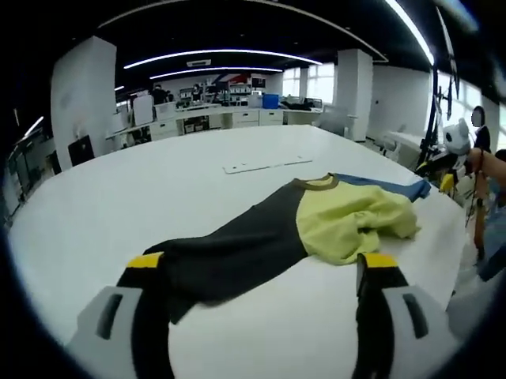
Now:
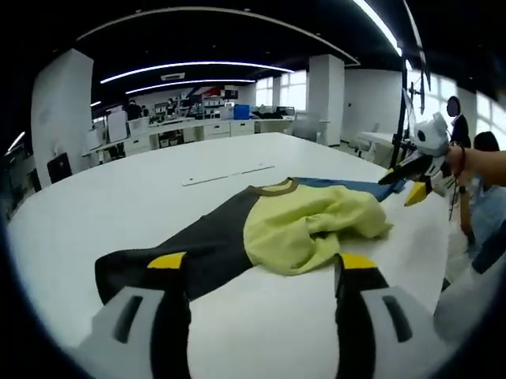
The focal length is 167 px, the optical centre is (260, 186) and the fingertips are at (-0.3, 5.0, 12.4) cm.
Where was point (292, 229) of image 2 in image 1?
[344, 223]
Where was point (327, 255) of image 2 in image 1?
[369, 249]
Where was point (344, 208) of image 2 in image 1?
[384, 207]
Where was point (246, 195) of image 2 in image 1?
[292, 188]
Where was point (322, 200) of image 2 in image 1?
[366, 198]
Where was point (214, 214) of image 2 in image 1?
[264, 204]
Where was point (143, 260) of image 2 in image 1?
[198, 249]
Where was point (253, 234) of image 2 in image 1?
[306, 225]
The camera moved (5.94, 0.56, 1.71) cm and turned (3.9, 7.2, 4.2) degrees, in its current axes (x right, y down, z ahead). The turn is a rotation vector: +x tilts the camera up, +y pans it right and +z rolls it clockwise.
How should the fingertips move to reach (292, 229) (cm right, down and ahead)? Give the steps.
In image 1: (344, 223)
Lens distortion: too large to triangulate
Depth ≈ 22.7 cm
Right of the camera ≈ 4.6 cm
Down from the camera ≈ 6.1 cm
Offset = (right, down, depth) - fingertips = (4.6, 6.1, 22.7) - (-0.3, 5.0, 12.4) = (4.9, 1.1, 10.3) cm
Between the fingers? no
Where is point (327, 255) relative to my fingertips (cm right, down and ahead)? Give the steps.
In image 1: (369, 249)
Lens distortion: too large to triangulate
Depth ≈ 19.7 cm
Right of the camera ≈ 9.0 cm
Down from the camera ≈ 9.2 cm
Offset = (right, down, depth) - fingertips = (9.0, 9.2, 19.7) - (-0.3, 5.0, 12.4) = (9.3, 4.2, 7.3) cm
Between the fingers? no
